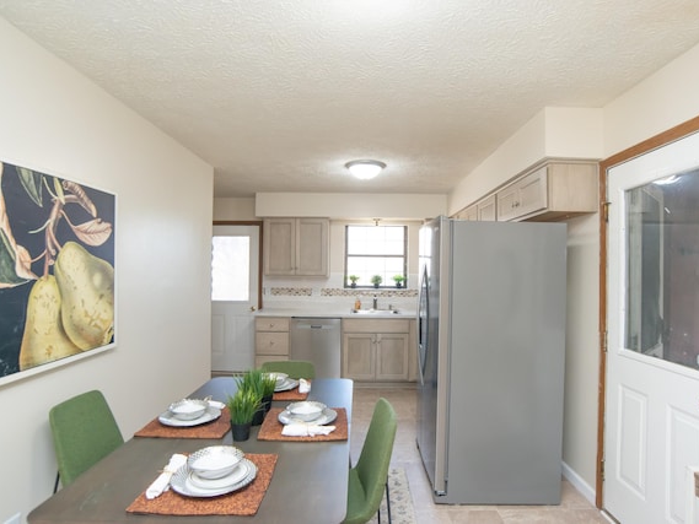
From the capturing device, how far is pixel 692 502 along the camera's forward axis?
1391 mm

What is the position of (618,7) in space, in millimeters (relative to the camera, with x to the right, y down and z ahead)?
(1000, -946, 1480)

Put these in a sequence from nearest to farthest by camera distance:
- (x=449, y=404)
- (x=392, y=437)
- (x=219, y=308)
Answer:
(x=392, y=437)
(x=449, y=404)
(x=219, y=308)

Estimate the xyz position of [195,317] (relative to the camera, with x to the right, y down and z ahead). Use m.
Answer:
(-1.34, 0.48, 3.47)

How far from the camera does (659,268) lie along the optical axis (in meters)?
2.00

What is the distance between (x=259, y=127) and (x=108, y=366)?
1.78 metres

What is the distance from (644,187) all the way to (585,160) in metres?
0.42

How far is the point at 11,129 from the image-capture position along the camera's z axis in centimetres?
165

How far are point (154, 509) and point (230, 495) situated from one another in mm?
207

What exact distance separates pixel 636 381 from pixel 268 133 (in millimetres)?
2730

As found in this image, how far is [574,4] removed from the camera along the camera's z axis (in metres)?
1.46

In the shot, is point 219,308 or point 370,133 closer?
point 370,133

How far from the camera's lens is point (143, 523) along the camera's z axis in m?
1.08

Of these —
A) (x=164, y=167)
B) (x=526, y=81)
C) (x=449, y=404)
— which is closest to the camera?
(x=526, y=81)

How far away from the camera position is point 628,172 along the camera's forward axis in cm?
218

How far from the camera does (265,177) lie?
424 centimetres

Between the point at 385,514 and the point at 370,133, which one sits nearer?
the point at 385,514

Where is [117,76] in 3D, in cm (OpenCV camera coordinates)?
(-121, -97, 207)

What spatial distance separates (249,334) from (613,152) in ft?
14.7

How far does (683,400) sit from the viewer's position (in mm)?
1789

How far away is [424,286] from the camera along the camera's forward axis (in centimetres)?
289

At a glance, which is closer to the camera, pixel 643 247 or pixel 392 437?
pixel 392 437

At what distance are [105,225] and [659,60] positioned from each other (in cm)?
292
